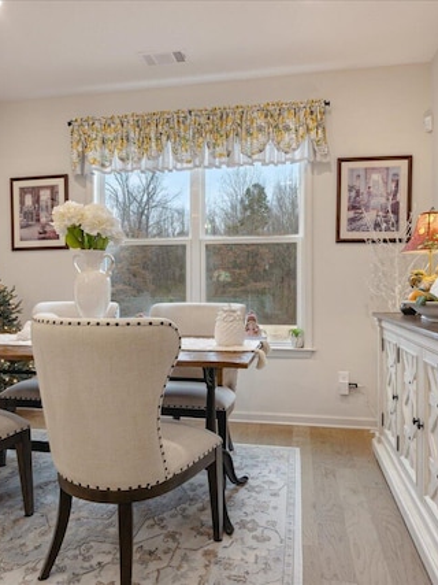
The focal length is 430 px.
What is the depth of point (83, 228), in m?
2.053
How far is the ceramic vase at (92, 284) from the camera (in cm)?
210.7
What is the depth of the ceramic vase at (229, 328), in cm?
202.7
